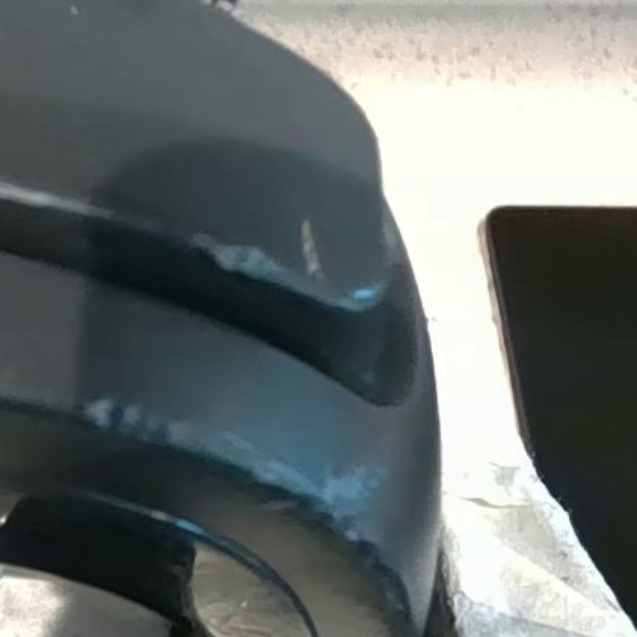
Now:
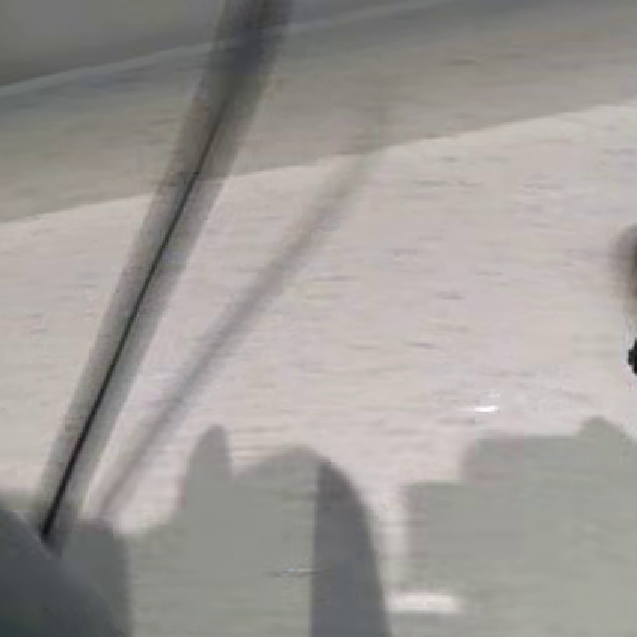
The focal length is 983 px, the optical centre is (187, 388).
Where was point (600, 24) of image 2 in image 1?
[488, 43]
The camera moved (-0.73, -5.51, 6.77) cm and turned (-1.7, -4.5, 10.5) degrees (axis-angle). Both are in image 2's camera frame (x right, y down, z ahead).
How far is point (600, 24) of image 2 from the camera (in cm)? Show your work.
Match in image 1: (488, 43)
Lens distortion: small
Without the rotation = (488, 43) rotated by (1.7, 4.5, -10.5) degrees = (504, -58)
Disparity in x = 504 - 600 = -96 px
Pixels from centre = 504 - 187 = 317 px
Depth = (focal length * move right - pixels from centre * move ahead) / disparity = (983 * (-0.73) - 317 * 6.77) / (-96) = (-717.59 - 2146.09) / (-96) = -2863.68 / (-96) = 29.8 cm
